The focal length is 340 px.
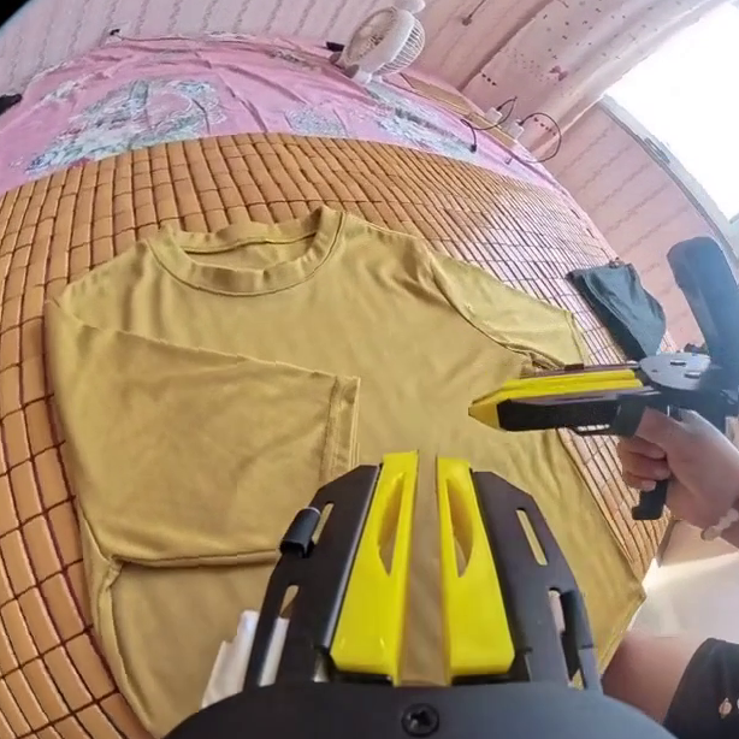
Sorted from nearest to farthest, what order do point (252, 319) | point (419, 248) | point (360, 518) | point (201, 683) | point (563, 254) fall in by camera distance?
point (360, 518), point (201, 683), point (252, 319), point (419, 248), point (563, 254)

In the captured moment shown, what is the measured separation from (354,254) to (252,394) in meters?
0.193

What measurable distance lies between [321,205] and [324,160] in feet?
0.411

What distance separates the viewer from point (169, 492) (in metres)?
0.186

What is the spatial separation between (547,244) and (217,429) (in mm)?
655

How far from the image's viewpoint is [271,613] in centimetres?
6.1

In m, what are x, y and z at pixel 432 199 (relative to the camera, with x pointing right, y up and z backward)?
(0.086, 0.268, -0.501)

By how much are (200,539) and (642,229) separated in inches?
66.96

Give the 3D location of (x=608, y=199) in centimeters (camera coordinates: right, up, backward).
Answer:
(97.7, 82.0, -118.5)

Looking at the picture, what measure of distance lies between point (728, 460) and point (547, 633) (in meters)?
0.204

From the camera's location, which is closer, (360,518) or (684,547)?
(360,518)

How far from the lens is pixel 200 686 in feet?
0.415

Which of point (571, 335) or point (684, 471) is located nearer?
point (684, 471)

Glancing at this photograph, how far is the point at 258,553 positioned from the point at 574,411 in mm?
208

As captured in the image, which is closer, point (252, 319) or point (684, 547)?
point (252, 319)

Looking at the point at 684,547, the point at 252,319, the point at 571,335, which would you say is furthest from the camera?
the point at 684,547

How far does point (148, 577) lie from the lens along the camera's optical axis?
0.154m

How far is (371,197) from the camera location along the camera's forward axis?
434 millimetres

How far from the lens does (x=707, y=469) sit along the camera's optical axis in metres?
0.135

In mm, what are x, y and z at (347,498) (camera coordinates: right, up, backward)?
(-7, -37, -94)

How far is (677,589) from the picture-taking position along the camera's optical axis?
75.4cm

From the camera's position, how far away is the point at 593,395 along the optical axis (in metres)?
0.165

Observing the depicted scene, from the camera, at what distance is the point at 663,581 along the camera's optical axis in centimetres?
84.5
